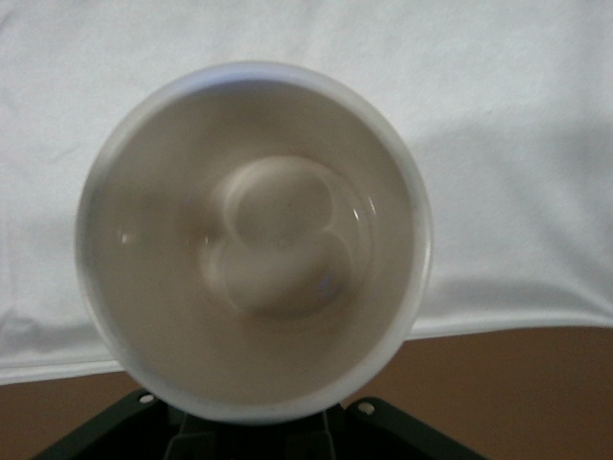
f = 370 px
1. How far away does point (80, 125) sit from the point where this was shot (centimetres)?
26.7 cm
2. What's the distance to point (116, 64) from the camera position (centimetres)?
25.6 cm
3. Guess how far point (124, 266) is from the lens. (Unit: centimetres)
10.7 cm
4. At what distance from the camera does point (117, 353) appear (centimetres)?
9.2 cm
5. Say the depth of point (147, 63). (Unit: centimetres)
25.4 cm
